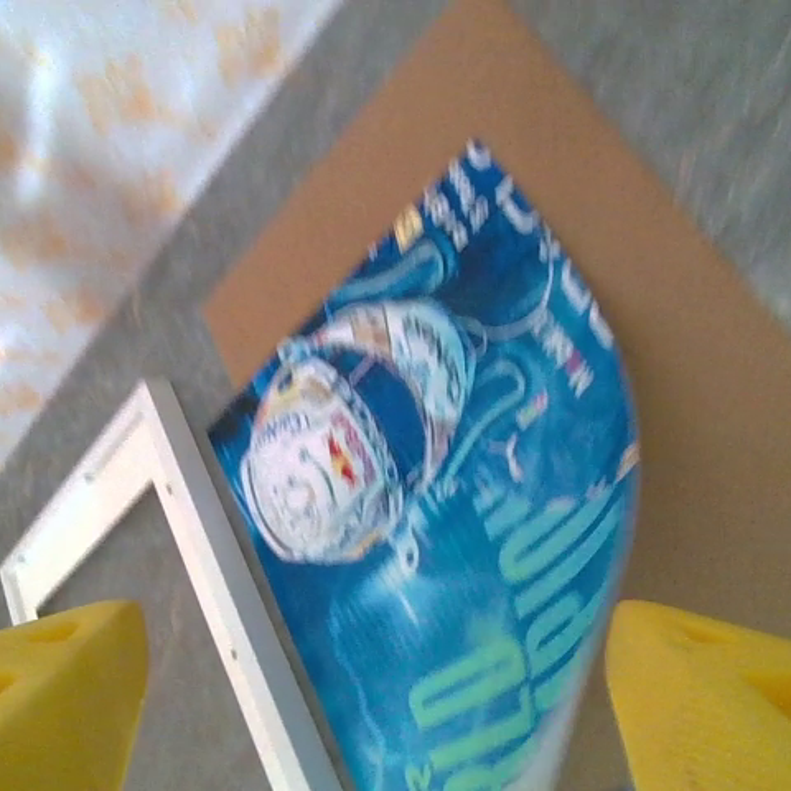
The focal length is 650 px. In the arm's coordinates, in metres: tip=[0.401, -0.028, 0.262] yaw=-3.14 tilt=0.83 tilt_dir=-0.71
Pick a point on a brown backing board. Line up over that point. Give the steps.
Brown backing board: pixel (767, 526)
Going straight down, the gripper lands at: (732, 493)
Gap right in the picture: about 0.013 m
Gap up in the picture: about -0.013 m
Picture right, in the arm's axes = (cos(yaw), sin(yaw)) = (cos(-3.14), sin(-3.14)) = (-1.000, -0.002)
Picture up, in the arm's axes = (-sin(yaw), cos(yaw)) = (0.002, -1.000)
Move = gap right * picture right + gap up * picture up = 0.013 * (-1.000, -0.002) + (-0.013) * (0.002, -1.000) = (-0.013, 0.013) m
New position = tip + move = (0.401, -0.028) + (-0.013, 0.013) = (0.388, -0.015) m
Distance to move = sqrt((-0.013)^2 + 0.013^2) = 0.018 m
Lined up already (within 0.02 m)? 0.018 < 0.02, so yes
